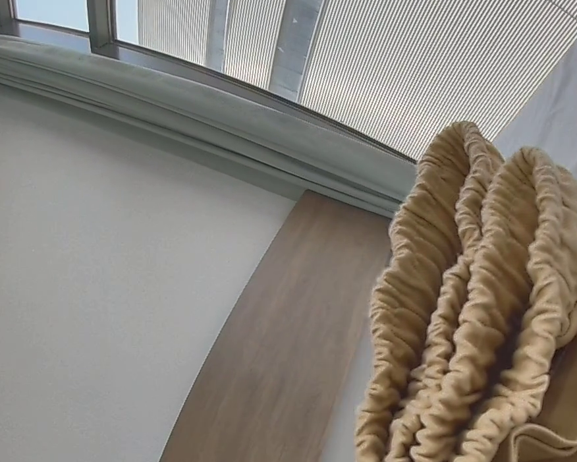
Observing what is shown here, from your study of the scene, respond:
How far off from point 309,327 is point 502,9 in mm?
1066

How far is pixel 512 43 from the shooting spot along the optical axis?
784 millimetres

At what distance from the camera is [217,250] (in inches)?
49.12

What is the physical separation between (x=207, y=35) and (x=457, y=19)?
35.29 inches

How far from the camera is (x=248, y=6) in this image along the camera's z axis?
113.9cm

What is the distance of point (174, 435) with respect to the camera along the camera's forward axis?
0.829 metres

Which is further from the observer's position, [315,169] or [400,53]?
[315,169]

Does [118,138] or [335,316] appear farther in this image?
[118,138]

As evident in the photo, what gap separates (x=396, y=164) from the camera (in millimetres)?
1148

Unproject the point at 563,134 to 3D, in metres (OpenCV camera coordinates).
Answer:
(0.441, -0.192, 0.455)

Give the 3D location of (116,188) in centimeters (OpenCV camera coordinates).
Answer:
(-68.4, -18.0, 139.4)

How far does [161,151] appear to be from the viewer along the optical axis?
1.547m

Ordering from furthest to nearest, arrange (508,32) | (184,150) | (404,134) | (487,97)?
1. (184,150)
2. (404,134)
3. (487,97)
4. (508,32)

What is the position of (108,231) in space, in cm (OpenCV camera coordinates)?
(-65.9, -2.0, 127.3)

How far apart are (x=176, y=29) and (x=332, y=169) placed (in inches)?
33.60

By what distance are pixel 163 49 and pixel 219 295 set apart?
105.5 cm

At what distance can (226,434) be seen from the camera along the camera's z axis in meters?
0.829

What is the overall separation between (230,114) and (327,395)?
0.968 m

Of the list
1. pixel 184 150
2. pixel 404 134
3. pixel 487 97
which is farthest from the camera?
pixel 184 150

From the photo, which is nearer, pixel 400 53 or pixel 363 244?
pixel 400 53

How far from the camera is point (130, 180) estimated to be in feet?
4.687

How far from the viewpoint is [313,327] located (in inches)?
40.52

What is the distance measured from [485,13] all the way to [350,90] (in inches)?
19.59
